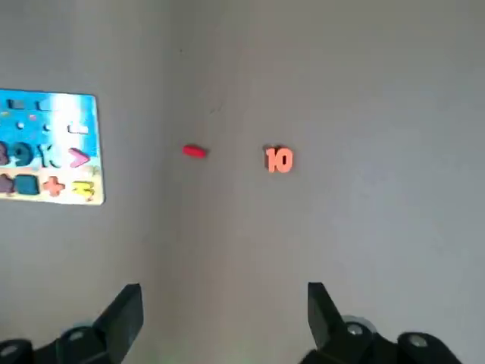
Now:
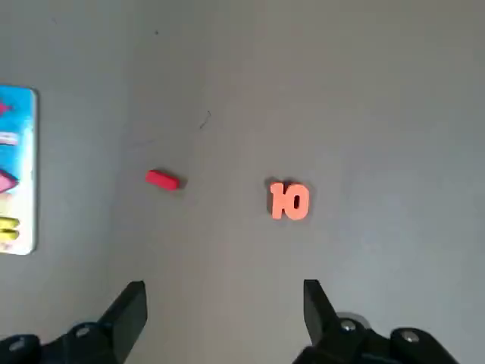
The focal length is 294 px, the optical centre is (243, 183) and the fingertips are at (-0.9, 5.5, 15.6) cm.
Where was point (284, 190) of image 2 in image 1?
[275, 153]
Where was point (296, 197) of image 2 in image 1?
[283, 156]
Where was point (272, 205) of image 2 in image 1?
[268, 164]
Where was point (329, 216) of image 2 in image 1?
[307, 168]
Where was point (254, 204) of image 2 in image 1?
[255, 164]
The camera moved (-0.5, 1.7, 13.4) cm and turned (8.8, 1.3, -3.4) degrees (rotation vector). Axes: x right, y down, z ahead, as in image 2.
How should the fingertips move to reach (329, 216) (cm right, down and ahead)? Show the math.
Same point in image 1: (307, 168)
Lens distortion: small
Without the rotation = (307, 168) rotated by (-8.8, -1.3, 3.4) degrees = (300, 217)
Parallax in x = 300 - 329 = -29 px
Pixels from centre = 300 - 243 = 57 px
Depth = (focal length * move right - pixels from centre * move ahead) / parallax = (294 * (-0.5) - 57 * 13.4) / (-29) = (-147 - 763.8) / (-29) = -910.8 / (-29) = 31.4 cm
Right of the camera = (x - centre x) * depth / focal length = (329 - 243) * 31.4 / 294 = 9.2 cm
Down from the camera = (y - centre y) * depth / focal length = (216 - 183) * 31.4 / 294 = 3.5 cm
Offset = (right, down, depth) - fingertips = (9.2, 3.5, 31.4) - (-0.9, 5.5, 15.6) = (10.1, -2.0, 15.8) cm
Between the fingers? no
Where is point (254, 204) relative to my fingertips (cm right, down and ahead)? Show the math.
Same point in image 1: (255, 164)
Lens distortion: small
Without the rotation = (255, 164) rotated by (-8.8, -1.3, 3.4) degrees = (248, 210)
Parallax in x = 248 - 254 = -6 px, too small to triangulate
Depth ~ 30.8 cm
Right of the camera = (x - centre x) * depth / focal length = (254 - 243) * 30.8 / 294 = 1.2 cm
Down from the camera = (y - centre y) * depth / focal length = (204 - 183) * 30.8 / 294 = 2.2 cm
Offset = (right, down, depth) - fingertips = (1.2, 2.2, 30.8) - (-0.9, 5.5, 15.6) = (2.1, -3.3, 15.2) cm
Between the fingers? no
